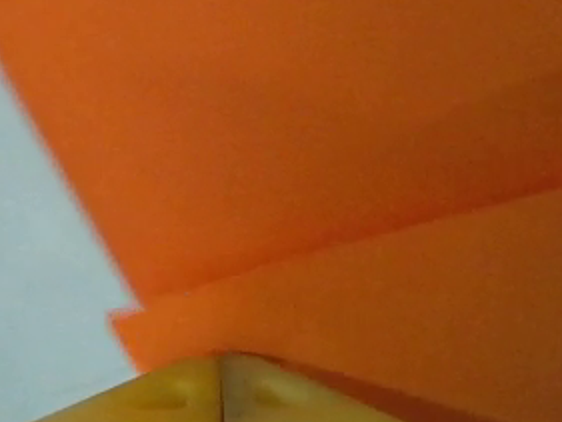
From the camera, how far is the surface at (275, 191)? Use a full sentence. Measured from the camera, the surface at (275, 191) is 104 millimetres away.
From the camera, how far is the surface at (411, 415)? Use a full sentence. Measured from the camera, the surface at (411, 415) is 104 millimetres away.
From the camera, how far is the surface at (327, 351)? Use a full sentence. Measured from the camera, the surface at (327, 351) is 108 millimetres away.
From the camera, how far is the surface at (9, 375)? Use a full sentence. Measured from the camera, the surface at (9, 375) is 171 millimetres away.
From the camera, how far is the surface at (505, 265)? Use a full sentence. Measured from the camera, the surface at (505, 265) is 89 millimetres away.
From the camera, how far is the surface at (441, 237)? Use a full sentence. Measured from the camera, the surface at (441, 237) is 92 millimetres away.
